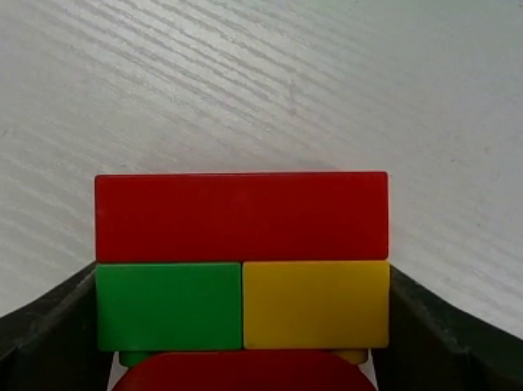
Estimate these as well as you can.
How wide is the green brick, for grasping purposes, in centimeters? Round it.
2
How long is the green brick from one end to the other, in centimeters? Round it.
3
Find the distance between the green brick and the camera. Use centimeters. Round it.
12
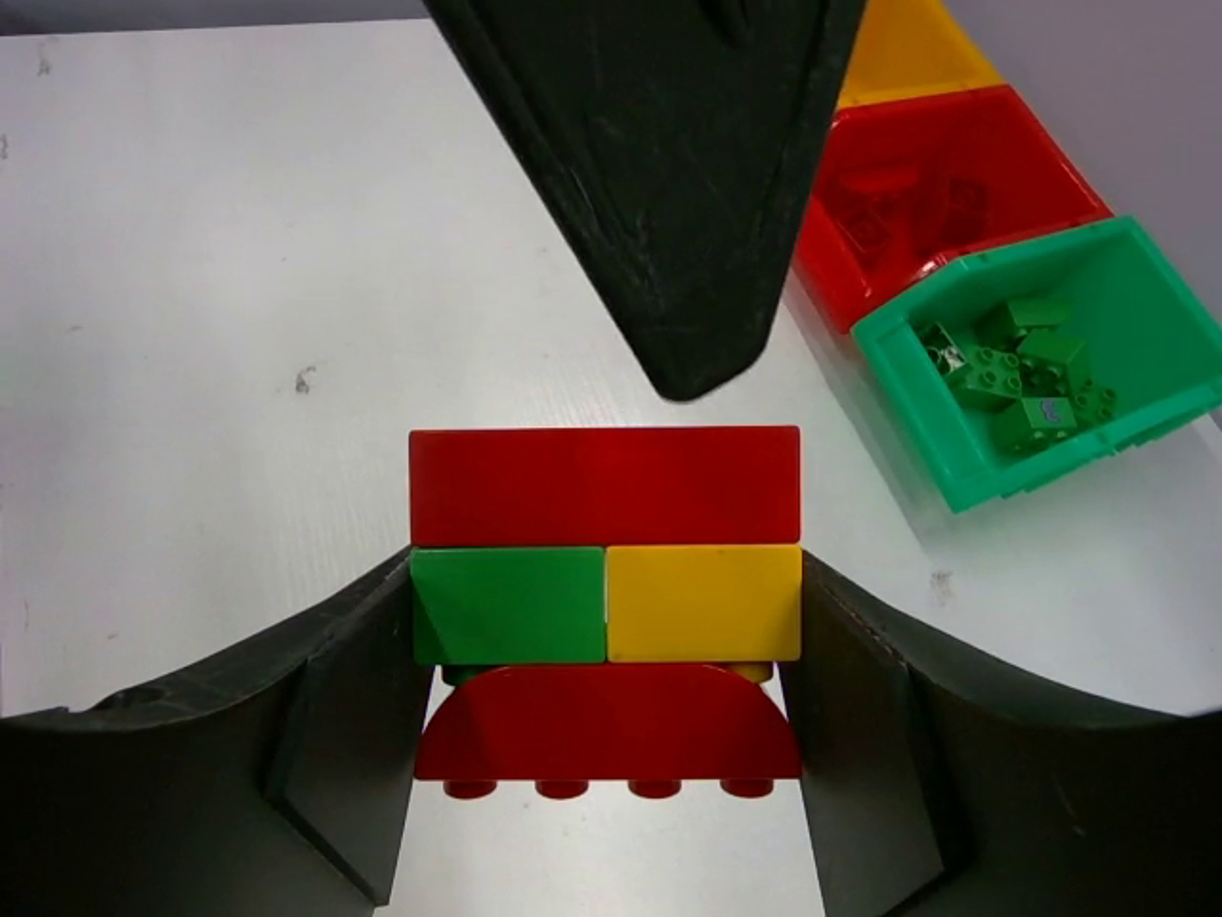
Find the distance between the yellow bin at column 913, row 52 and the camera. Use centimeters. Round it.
53
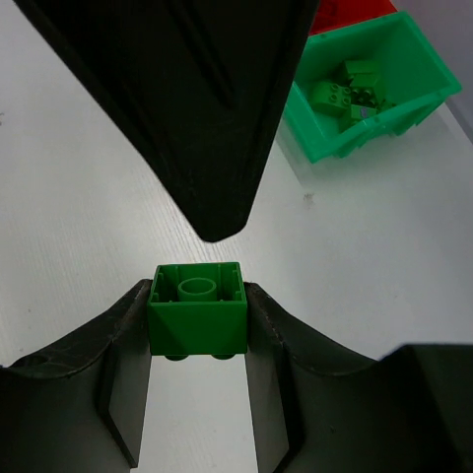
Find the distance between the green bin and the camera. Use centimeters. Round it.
45
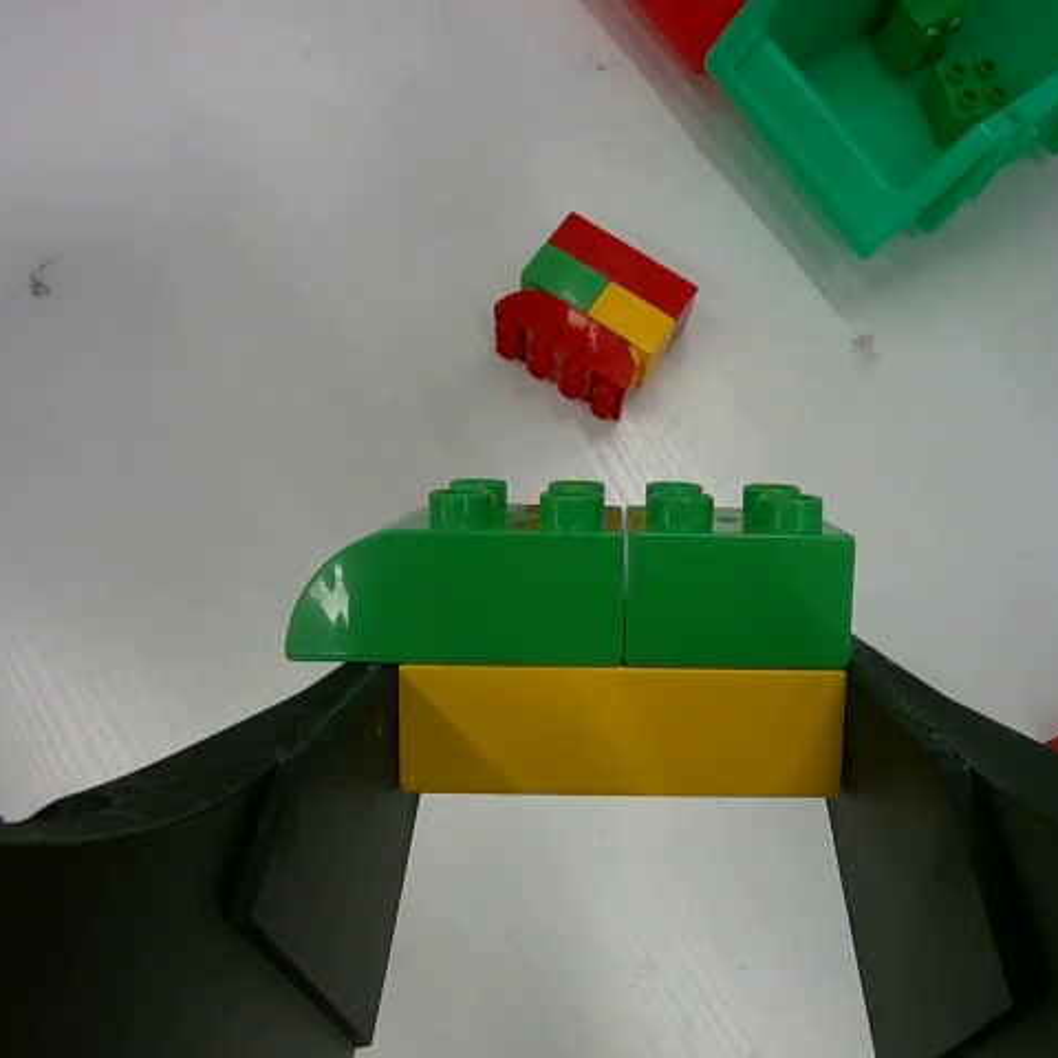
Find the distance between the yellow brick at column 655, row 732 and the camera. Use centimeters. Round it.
12
